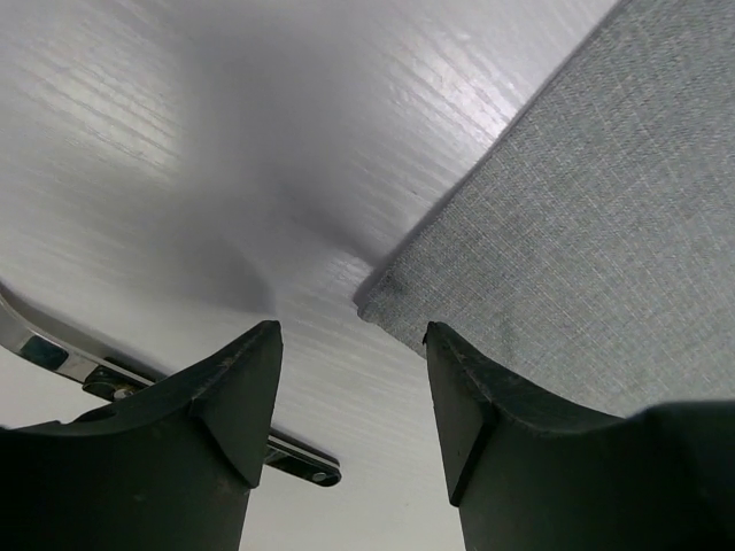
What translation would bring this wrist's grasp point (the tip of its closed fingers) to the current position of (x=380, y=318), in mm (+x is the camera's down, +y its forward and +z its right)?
(-3, 17, 9)

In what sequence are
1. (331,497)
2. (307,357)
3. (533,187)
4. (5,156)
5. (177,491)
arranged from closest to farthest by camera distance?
1. (177,491)
2. (5,156)
3. (533,187)
4. (307,357)
5. (331,497)

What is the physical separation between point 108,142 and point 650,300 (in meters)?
0.204

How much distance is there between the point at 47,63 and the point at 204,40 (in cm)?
3.7

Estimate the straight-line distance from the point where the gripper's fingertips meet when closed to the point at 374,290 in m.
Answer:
0.018

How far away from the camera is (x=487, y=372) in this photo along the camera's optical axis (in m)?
0.098

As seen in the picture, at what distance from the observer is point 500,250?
0.160 meters

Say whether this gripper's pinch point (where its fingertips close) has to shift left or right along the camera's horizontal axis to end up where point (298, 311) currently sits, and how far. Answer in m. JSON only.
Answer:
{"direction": "left", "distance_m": 0.020}

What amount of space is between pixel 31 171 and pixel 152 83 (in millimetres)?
41

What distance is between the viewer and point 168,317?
149mm

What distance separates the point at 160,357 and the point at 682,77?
0.193m

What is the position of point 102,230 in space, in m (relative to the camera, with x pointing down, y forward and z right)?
(-0.015, 0.129, -0.078)

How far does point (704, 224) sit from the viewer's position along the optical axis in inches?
6.66

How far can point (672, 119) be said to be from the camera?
0.143 m

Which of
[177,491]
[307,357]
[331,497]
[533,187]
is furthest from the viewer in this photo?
[331,497]

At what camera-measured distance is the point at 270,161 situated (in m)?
0.127

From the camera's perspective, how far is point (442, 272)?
16.0 cm

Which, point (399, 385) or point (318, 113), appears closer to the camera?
point (318, 113)

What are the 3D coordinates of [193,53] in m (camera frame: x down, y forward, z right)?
(-0.056, 0.109, -0.044)

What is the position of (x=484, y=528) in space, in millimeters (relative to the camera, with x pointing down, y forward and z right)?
(46, 84, 21)

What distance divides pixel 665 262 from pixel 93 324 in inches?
8.31

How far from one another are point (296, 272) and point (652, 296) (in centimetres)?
14.8

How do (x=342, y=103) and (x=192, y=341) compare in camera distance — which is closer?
(x=342, y=103)

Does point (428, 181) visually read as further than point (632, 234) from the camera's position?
No

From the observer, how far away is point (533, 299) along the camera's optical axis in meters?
0.175

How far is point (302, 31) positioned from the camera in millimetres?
111

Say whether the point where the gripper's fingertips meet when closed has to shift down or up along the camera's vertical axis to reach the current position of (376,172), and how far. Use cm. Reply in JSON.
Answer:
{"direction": "up", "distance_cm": 4.9}
